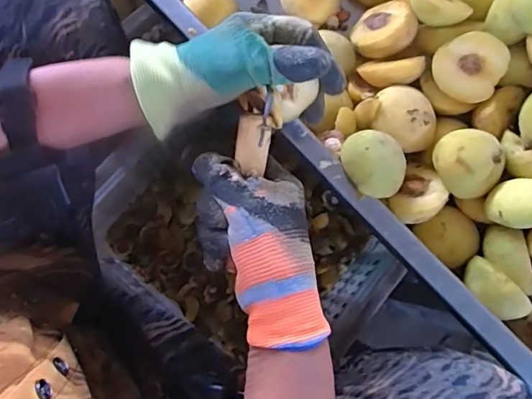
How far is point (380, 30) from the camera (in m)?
0.459
